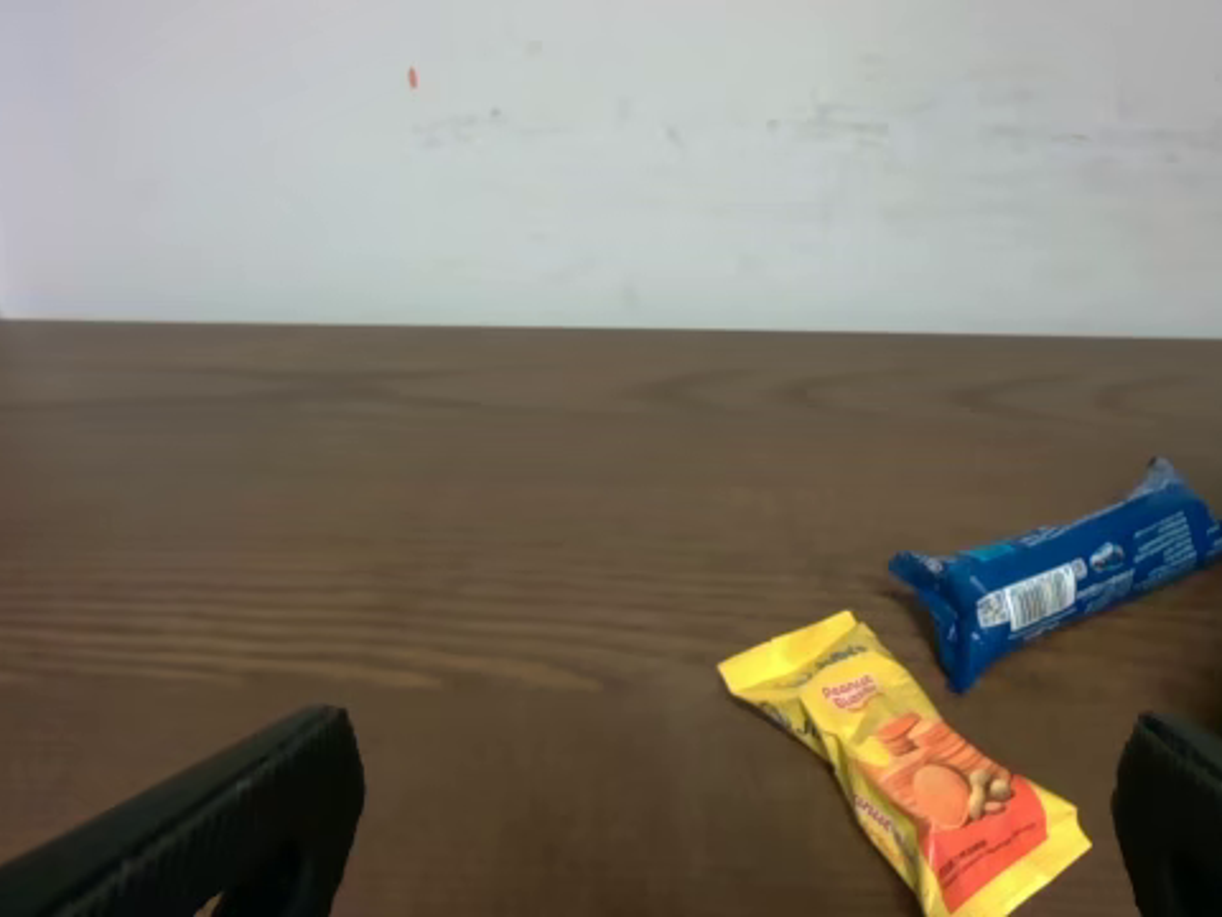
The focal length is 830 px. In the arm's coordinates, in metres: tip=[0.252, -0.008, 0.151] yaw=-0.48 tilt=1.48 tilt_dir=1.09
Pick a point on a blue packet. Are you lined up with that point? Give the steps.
Blue packet: pixel (1017, 587)
Spot straight below the gripper: below the image
Error right in the image ~ 0.113 m
Error up in the image ~ 0.179 m
Image right, in the arm's axes = (cos(yaw), sin(yaw)) = (cos(-0.48), sin(-0.48)) = (0.887, -0.462)
Image up, in the arm's axes = (-sin(yaw), cos(yaw)) = (0.462, 0.887)
Move = error right * image right + error up * image up = 0.113 * (0.887, -0.462) + 0.179 * (0.462, 0.887) = (0.183, 0.107) m
Target = tip + move = (0.252, -0.008) + (0.183, 0.107) = (0.435, 0.099) m
Length of the move = sqrt(0.183**2 + 0.107**2) = 0.212 m
Lined up (within 0.02 m)? 0.212 >= 0.02, so no
